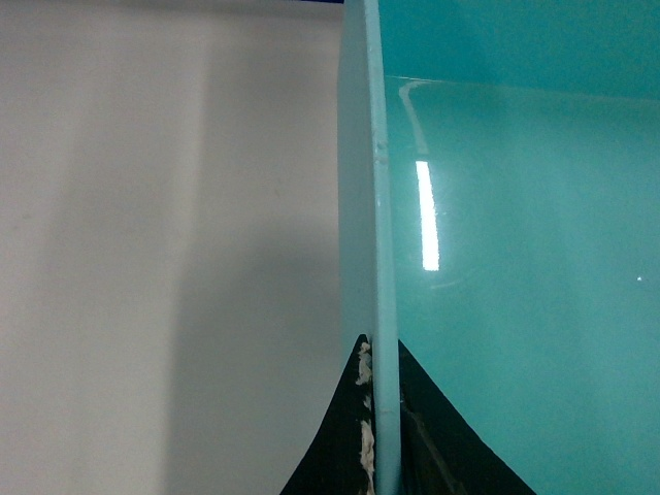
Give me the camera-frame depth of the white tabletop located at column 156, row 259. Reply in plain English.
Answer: Along the camera's viewing axis, the white tabletop located at column 156, row 259 is 11.9 inches out.
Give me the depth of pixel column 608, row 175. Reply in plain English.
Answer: Along the camera's viewing axis, pixel column 608, row 175 is 8.5 inches out.
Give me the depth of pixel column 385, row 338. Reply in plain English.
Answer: Along the camera's viewing axis, pixel column 385, row 338 is 3.1 inches out.
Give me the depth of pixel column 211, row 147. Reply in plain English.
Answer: Along the camera's viewing axis, pixel column 211, row 147 is 13.8 inches out.
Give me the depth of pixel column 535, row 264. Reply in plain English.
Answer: Along the camera's viewing axis, pixel column 535, row 264 is 7.6 inches out.
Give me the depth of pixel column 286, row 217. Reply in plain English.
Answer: Along the camera's viewing axis, pixel column 286, row 217 is 12.8 inches out.
